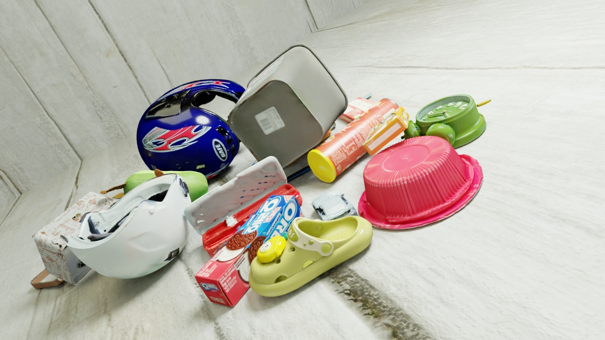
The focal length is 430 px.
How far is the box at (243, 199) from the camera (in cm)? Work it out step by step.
Edge pixels: (194, 229), (286, 175)
Real span ≈ 19.7 cm
Span in pixels = √((286 − 194)² + (229 − 175)²) = 107 px
Distance = focal length × real span / span in pixels = 430 × 19.7 / 107 = 79.2 cm
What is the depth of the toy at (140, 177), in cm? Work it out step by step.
Edge pixels: (101, 191), (201, 195)
Real span ≈ 24.3 cm
Span in pixels = √((201 − 101)² + (195 − 191)²) = 100 px
Distance = focal length × real span / span in pixels = 430 × 24.3 / 100 = 104.5 cm
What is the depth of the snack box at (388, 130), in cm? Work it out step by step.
Edge pixels: (365, 149), (407, 113)
Real span ≈ 9.7 cm
Span in pixels = √((407 − 365)² + (149 − 113)²) = 55 px
Distance = focal length × real span / span in pixels = 430 × 9.7 / 55 = 75.8 cm
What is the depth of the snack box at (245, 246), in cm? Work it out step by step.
Edge pixels: (296, 198), (206, 296)
Real span ≈ 21.2 cm
Span in pixels = √((296 − 206)² + (296 − 198)²) = 133 px
Distance = focal length × real span / span in pixels = 430 × 21.2 / 133 = 68.5 cm
